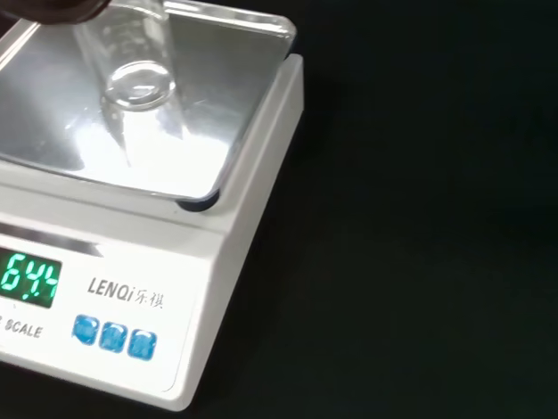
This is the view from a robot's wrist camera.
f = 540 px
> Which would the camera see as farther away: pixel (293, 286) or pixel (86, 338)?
pixel (293, 286)
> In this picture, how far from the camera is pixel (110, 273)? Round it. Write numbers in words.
twenty-nine centimetres
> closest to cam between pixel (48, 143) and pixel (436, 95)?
pixel (48, 143)
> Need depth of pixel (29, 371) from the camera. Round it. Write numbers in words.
thirty-one centimetres
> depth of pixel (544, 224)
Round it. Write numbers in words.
thirty-five centimetres
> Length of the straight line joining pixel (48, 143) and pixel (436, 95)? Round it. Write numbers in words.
twenty-seven centimetres
